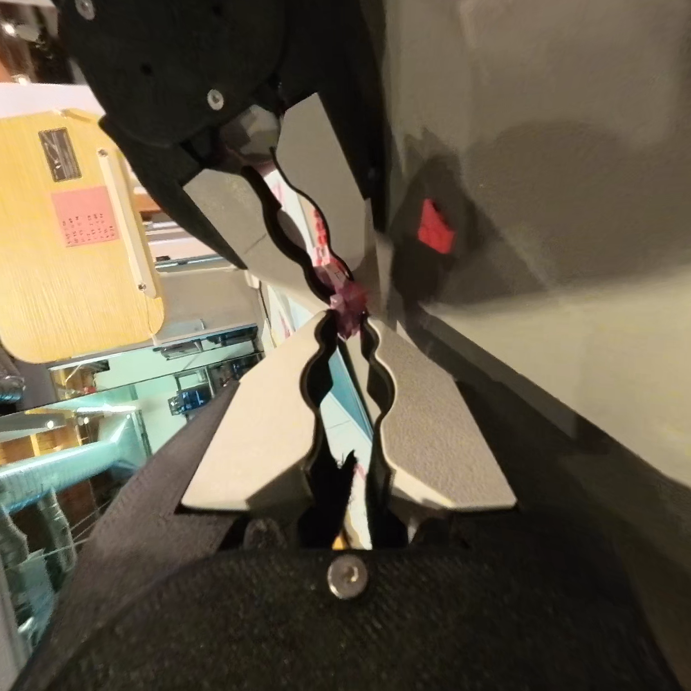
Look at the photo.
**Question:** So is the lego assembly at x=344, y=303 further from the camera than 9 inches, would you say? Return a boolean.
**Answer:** false

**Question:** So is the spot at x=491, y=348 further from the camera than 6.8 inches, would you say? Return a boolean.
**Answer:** false

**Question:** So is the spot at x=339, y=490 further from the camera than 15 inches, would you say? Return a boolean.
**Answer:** false

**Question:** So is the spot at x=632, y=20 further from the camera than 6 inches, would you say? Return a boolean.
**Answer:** false

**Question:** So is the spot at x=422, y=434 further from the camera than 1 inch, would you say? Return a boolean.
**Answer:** true

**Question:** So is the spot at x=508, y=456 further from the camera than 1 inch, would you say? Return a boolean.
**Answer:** true

